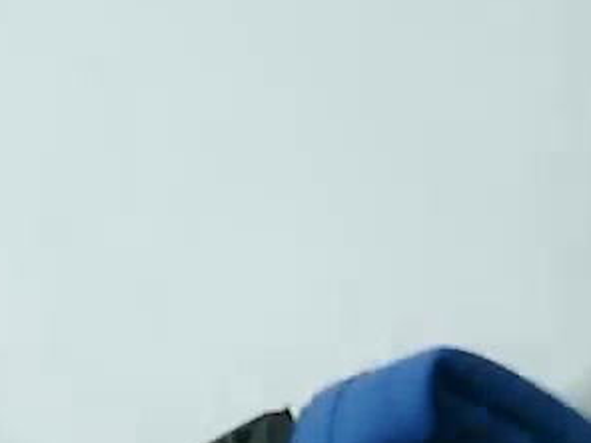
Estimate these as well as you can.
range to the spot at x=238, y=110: 486 mm
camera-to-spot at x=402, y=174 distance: 494 mm
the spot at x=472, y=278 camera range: 508 mm
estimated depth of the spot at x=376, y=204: 499 mm
